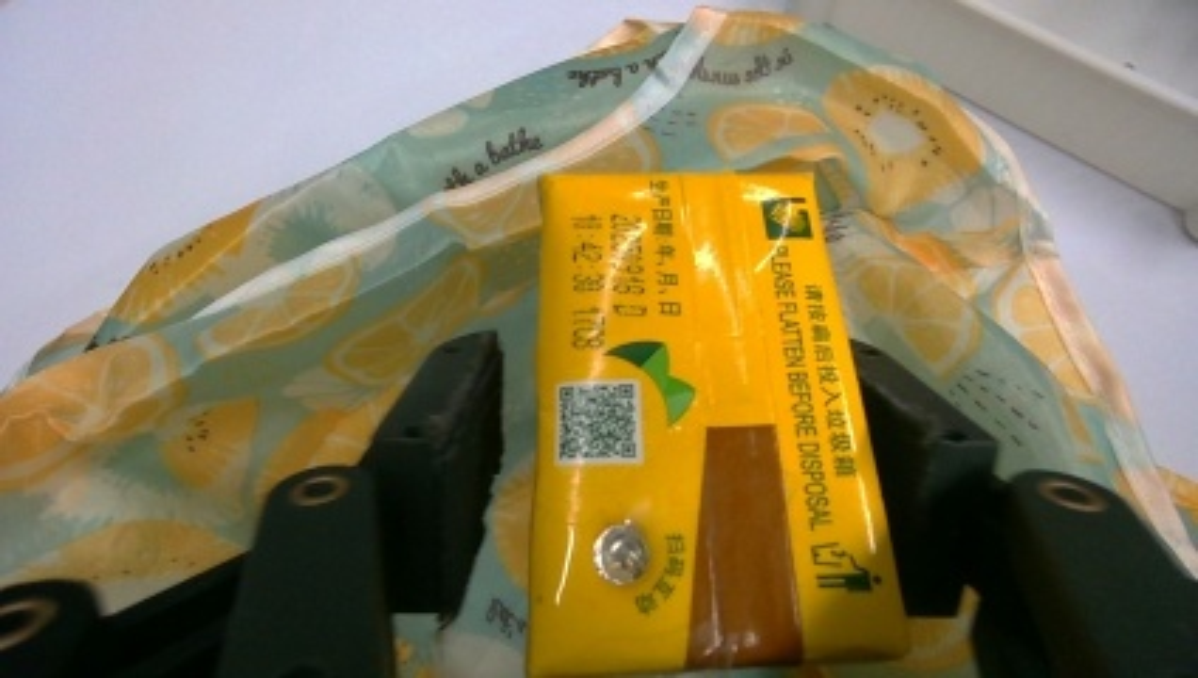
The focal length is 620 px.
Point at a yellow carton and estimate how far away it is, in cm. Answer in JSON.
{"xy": [713, 560], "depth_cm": 6.2}
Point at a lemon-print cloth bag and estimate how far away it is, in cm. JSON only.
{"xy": [221, 388], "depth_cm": 13.5}
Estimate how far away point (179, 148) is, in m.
0.22
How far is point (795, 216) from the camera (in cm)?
7.9
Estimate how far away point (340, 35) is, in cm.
24.4
